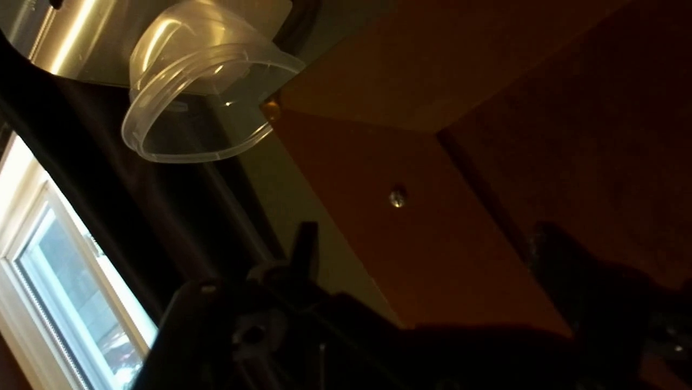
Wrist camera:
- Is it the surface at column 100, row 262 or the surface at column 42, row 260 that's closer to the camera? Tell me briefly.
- the surface at column 100, row 262
